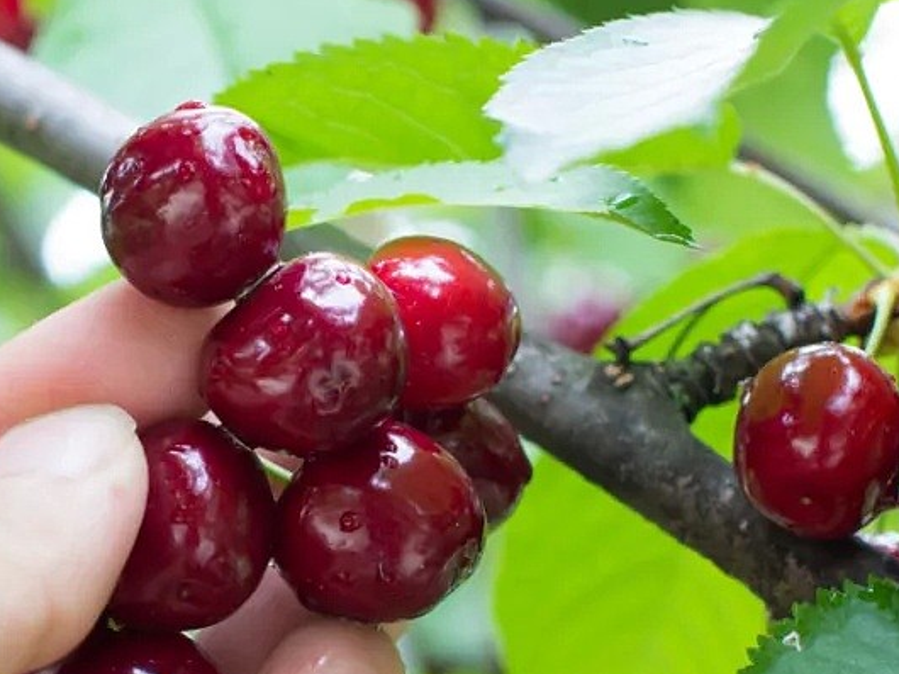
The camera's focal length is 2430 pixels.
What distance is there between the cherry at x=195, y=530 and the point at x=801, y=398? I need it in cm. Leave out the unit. 6.3
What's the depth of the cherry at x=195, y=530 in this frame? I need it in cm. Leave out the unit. 24.5
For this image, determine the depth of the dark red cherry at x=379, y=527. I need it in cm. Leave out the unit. 24.3
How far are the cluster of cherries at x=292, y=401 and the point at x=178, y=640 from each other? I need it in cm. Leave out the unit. 3.2
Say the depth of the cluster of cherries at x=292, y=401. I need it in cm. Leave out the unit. 23.9
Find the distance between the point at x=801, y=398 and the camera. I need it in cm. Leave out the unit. 24.6
